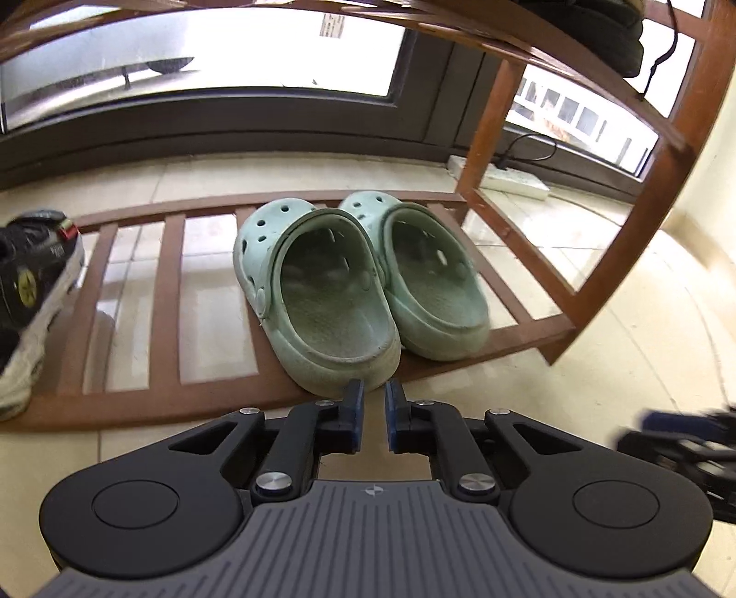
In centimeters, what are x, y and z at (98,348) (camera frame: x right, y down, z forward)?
(-23.1, 3.8, 21.7)

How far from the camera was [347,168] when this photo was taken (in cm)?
52.8

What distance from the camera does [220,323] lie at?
0.270 m

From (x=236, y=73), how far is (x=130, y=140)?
0.657 feet

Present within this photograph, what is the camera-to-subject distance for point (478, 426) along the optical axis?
0.093 m

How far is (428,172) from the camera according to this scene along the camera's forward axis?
59.4cm

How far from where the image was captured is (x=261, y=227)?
0.692 ft

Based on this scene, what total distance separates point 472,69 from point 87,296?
0.645 metres

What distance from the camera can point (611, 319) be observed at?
0.412 meters

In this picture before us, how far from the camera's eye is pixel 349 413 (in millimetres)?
105

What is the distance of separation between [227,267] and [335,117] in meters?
0.342

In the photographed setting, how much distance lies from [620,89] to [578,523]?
0.160 meters

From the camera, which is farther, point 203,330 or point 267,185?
point 267,185

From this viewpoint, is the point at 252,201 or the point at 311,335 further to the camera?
the point at 252,201

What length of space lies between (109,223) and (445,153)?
0.581 m

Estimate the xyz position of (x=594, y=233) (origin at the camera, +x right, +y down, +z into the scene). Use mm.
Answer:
(462, -147, 622)

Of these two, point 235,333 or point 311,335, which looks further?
point 235,333

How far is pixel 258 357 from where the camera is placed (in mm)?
201

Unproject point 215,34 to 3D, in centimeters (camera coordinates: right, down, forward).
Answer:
(-24.0, -40.0, 35.5)

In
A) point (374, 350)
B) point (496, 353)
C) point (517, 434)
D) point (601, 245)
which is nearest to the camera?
point (517, 434)

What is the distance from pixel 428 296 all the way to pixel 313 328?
77mm

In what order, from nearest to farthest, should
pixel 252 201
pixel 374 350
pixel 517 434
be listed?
1. pixel 517 434
2. pixel 374 350
3. pixel 252 201

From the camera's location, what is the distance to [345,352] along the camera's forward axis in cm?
18.0
